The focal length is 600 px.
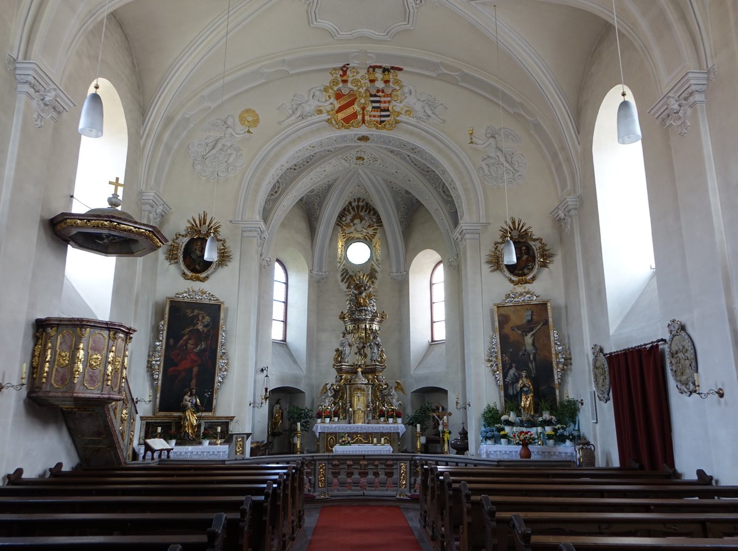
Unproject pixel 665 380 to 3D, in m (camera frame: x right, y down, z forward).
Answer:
(4.74, 1.67, 9.66)

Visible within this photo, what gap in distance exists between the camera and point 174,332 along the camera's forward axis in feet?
44.5

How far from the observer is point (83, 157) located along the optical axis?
11719mm

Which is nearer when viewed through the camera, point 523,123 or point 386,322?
point 523,123

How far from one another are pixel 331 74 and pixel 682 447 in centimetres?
1116

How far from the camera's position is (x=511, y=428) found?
13094mm

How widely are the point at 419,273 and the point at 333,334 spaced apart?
3701 millimetres

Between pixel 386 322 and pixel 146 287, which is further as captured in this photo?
pixel 386 322

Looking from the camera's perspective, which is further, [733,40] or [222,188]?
[222,188]

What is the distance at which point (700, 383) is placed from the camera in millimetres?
8430

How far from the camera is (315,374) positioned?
2058 centimetres

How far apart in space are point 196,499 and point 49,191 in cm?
588

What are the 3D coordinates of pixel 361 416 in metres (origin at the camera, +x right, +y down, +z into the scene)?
(-0.20, 4.06, 17.41)

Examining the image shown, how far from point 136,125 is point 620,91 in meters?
9.97

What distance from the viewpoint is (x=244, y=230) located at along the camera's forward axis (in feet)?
48.6

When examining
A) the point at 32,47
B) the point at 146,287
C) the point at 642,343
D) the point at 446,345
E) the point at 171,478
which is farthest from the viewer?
the point at 446,345

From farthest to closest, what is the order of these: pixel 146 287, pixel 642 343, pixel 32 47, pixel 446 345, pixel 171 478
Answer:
pixel 446 345 → pixel 146 287 → pixel 642 343 → pixel 32 47 → pixel 171 478

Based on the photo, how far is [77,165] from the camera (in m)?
9.98

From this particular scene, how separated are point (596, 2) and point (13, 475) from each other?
11346 mm

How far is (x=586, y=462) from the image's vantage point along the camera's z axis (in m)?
12.0

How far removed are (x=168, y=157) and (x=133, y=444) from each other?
21.5 feet

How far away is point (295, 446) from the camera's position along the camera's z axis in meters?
17.5

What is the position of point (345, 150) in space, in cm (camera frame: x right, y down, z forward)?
(-68, -366, 1775)
